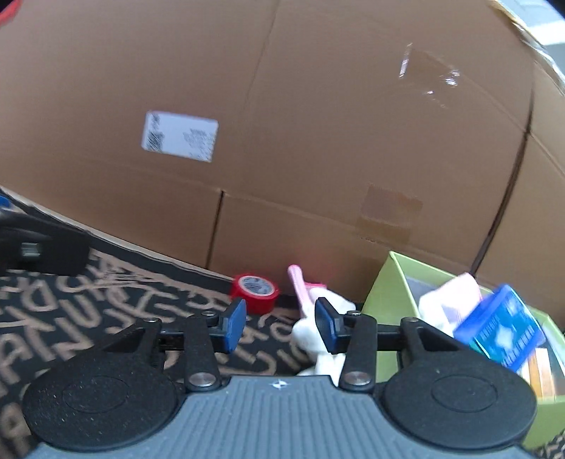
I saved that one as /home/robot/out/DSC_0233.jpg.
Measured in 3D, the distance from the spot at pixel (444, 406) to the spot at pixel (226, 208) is 26 cm.
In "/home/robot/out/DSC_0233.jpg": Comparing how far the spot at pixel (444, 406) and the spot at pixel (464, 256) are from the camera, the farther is the spot at pixel (464, 256).
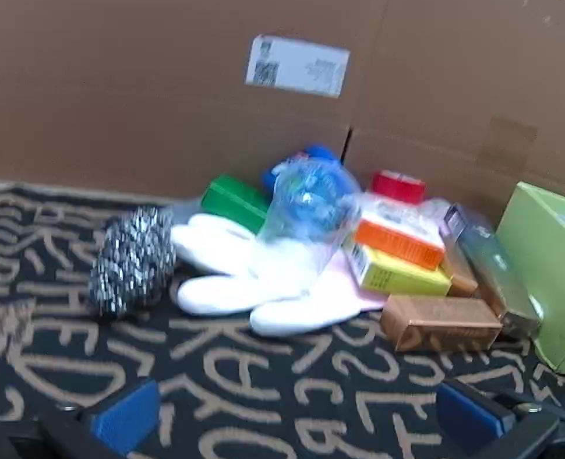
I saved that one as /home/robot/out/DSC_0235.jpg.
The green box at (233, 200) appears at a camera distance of 33 cm.
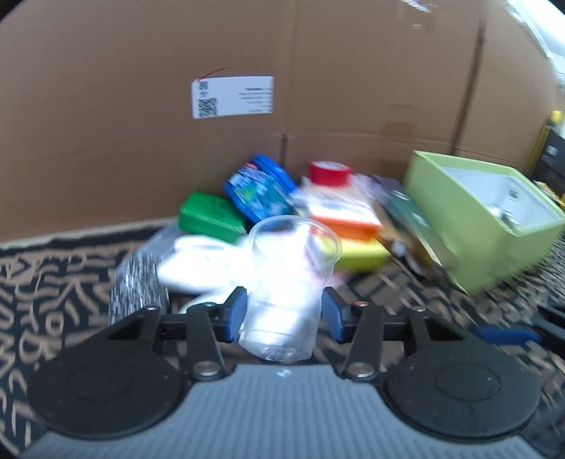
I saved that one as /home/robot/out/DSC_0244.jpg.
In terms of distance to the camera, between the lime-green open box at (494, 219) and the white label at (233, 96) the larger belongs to the white label.
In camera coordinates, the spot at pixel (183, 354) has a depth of 16 cm.
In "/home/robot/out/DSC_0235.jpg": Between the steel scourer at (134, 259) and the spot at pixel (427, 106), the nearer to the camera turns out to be the steel scourer at (134, 259).
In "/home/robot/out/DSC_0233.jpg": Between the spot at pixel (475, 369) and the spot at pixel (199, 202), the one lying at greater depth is the spot at pixel (199, 202).
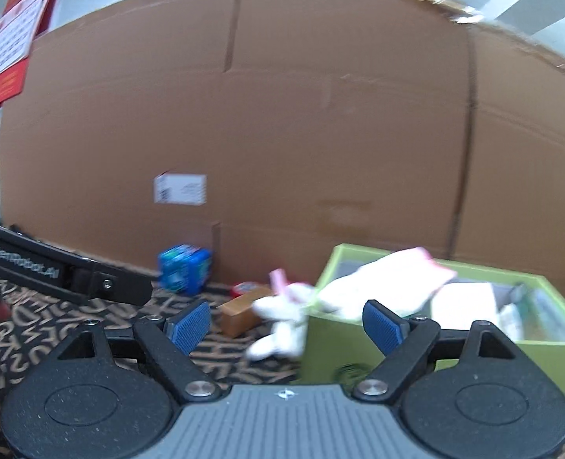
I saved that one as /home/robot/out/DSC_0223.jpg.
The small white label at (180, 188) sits 40 cm from the camera.
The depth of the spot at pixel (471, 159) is 33 cm.
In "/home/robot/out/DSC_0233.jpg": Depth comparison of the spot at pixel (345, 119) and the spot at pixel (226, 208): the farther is the spot at pixel (226, 208).
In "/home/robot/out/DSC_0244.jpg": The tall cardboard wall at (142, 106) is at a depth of 21 cm.
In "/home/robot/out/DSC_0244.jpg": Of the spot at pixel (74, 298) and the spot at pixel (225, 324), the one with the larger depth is the spot at pixel (74, 298).
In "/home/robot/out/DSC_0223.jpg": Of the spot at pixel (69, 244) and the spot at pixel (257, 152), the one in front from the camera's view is the spot at pixel (257, 152).
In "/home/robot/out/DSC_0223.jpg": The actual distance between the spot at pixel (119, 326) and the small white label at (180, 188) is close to 22 cm.
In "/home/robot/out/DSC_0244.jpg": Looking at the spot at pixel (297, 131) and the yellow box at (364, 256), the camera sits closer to the yellow box at (364, 256).
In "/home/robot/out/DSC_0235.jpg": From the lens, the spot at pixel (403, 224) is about 32 cm away.
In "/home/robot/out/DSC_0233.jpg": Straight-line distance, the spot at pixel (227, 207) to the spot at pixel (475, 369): 26 cm.
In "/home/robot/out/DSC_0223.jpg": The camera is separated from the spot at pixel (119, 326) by 27 cm.
